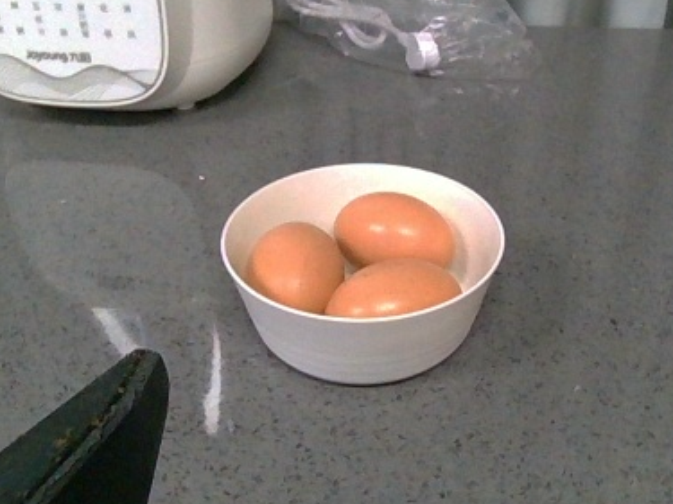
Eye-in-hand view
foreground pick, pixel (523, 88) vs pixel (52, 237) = Pixel (52, 237)
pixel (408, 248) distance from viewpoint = 31.7 centimeters
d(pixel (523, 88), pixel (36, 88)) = 36.0 centimeters
